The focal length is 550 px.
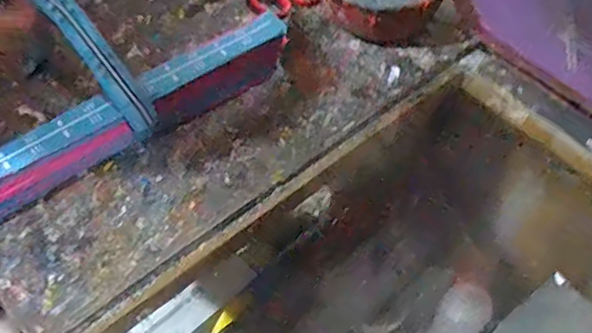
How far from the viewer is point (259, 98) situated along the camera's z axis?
64.9 cm

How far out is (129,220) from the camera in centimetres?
55.9

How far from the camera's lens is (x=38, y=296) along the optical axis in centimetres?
50.8

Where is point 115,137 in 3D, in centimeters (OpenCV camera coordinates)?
(-19.1, -3.0, 59.0)

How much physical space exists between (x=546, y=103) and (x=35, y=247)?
0.562 metres

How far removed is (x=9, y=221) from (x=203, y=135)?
21.3 cm

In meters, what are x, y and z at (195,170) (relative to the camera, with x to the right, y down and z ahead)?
(-0.107, 0.005, 0.590)

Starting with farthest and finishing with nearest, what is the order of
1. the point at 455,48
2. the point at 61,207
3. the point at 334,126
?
the point at 455,48
the point at 334,126
the point at 61,207

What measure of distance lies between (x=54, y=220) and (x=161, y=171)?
0.384 ft

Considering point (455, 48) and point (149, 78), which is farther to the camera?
point (455, 48)

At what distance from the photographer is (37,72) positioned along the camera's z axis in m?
0.684

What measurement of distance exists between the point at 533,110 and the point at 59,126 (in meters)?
0.513

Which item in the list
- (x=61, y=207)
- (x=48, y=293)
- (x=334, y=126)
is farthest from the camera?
(x=334, y=126)

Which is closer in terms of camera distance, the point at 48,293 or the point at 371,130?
the point at 48,293

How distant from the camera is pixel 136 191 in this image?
57.9 cm

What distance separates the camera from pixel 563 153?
614 millimetres

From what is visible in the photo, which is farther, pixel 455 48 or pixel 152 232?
pixel 455 48

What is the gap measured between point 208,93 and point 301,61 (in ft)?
0.416

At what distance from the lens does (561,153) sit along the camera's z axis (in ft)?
2.018

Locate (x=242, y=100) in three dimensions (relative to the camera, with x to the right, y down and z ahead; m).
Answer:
(-0.062, -0.075, 0.645)

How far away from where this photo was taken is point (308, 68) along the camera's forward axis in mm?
678

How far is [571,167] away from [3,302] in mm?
597

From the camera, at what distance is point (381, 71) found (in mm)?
668
